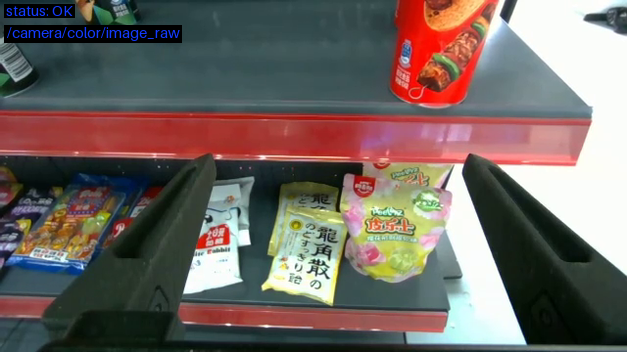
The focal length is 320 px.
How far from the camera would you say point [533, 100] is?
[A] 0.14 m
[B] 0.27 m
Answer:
B
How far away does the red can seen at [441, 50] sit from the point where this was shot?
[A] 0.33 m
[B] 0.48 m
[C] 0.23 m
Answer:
C
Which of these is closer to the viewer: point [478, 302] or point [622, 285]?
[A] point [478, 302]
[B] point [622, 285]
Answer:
B
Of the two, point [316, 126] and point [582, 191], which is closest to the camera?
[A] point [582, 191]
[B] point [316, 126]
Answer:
B
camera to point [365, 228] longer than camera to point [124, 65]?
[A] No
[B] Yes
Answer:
B
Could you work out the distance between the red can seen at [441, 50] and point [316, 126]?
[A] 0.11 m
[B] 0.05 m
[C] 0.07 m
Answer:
A
